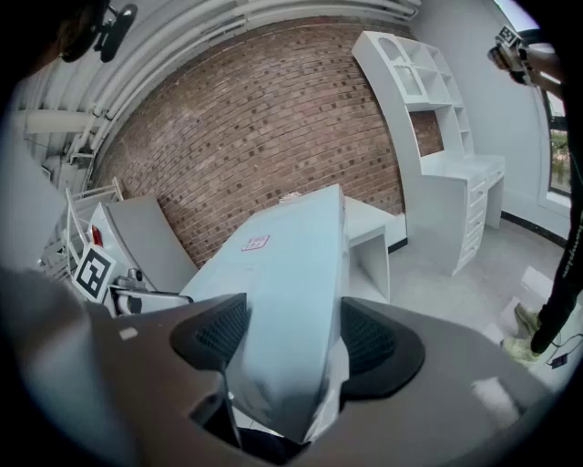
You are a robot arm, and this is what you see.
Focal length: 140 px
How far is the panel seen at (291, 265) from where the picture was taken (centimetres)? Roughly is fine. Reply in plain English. From where the picture was taken, the panel seen at (291, 265) is about 12 centimetres away.
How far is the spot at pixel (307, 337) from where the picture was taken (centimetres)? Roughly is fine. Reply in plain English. From where the picture was taken, the spot at pixel (307, 337) is about 7 centimetres away.
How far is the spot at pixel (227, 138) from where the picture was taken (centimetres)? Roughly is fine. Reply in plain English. From where the picture was taken, the spot at pixel (227, 138) is about 88 centimetres away.
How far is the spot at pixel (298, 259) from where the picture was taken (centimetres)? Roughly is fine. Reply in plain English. From where the picture was taken, the spot at pixel (298, 259) is about 12 centimetres away.
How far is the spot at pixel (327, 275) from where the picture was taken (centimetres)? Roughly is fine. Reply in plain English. From where the picture was taken, the spot at pixel (327, 275) is about 10 centimetres away.
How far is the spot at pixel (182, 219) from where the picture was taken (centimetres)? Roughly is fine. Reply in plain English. From where the picture was taken, the spot at pixel (182, 219) is about 108 centimetres away.
